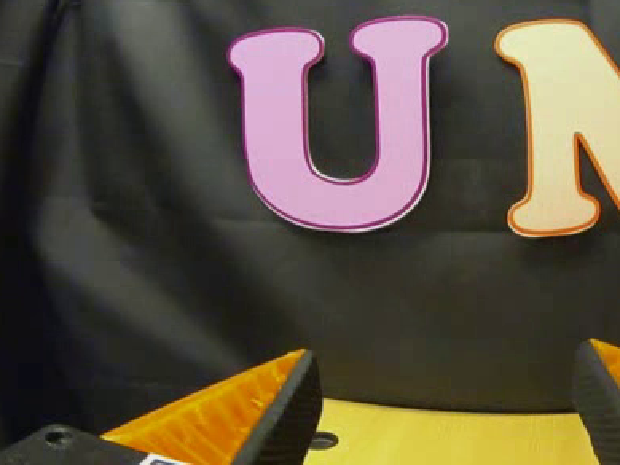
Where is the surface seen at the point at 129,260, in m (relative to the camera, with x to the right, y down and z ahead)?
(-0.289, 0.061, 0.785)

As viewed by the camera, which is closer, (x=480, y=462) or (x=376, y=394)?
(x=480, y=462)

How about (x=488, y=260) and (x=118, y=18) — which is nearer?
(x=488, y=260)

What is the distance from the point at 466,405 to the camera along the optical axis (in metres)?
0.712

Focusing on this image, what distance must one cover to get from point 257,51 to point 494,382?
2.073ft

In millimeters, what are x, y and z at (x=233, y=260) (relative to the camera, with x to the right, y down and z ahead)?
(-114, 49, 751)

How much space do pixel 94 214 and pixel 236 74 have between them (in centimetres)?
34.6

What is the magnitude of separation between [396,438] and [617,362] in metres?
0.612

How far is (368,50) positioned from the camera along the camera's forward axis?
61.2cm

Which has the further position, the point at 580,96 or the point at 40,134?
the point at 40,134

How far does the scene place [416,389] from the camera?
0.730m

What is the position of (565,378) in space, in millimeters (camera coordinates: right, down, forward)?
(342, 256, 644)

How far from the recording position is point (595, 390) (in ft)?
0.395

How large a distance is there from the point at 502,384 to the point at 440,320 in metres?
0.149

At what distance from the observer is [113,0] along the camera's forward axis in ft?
2.477

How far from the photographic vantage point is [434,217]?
25.29 inches

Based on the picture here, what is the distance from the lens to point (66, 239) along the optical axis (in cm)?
79.7

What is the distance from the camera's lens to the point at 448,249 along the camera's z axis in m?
0.647

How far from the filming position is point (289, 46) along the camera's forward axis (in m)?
0.653

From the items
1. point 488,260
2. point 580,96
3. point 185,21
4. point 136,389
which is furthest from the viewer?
point 136,389

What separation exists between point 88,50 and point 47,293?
0.473 metres

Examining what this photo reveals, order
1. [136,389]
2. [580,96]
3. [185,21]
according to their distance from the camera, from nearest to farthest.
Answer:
[580,96] < [185,21] < [136,389]

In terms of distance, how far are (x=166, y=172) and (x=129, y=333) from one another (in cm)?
30.5
